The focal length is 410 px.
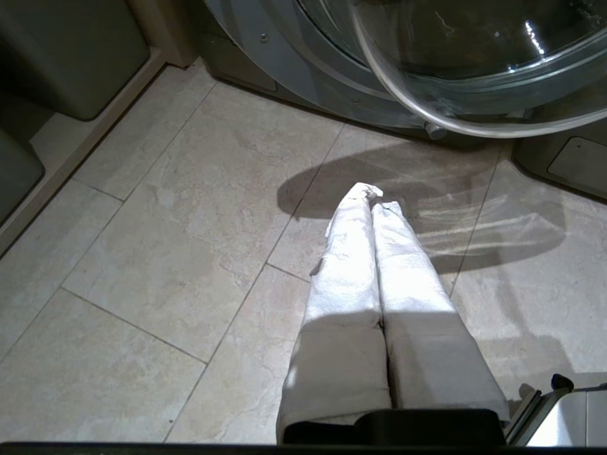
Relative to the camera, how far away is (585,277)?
0.713m

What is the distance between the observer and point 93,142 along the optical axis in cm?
94.0

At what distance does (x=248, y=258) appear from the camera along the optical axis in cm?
80.3

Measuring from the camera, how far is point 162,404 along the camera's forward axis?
0.701m

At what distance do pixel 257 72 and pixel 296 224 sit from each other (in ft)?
1.169

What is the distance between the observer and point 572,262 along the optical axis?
0.729 metres

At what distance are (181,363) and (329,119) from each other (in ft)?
1.952

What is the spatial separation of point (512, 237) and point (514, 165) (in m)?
0.169

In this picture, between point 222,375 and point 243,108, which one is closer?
point 222,375

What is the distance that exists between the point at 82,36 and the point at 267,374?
0.730 meters

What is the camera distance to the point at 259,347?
72.4 centimetres

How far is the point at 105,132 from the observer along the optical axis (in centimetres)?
96.2

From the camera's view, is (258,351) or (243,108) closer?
(258,351)

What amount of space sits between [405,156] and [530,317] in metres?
0.400

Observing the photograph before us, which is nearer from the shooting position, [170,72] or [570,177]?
[570,177]

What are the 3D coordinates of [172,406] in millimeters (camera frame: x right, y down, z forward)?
(-217, 298, 697)

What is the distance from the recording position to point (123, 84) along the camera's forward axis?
3.196 feet

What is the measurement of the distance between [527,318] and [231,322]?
52.7 cm

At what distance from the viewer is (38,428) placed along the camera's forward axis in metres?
0.709

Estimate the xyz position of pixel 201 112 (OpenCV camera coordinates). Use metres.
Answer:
(-0.238, -0.271, 0.987)

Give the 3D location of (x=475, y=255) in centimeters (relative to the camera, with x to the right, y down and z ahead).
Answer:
(32.4, 5.3, 75.6)
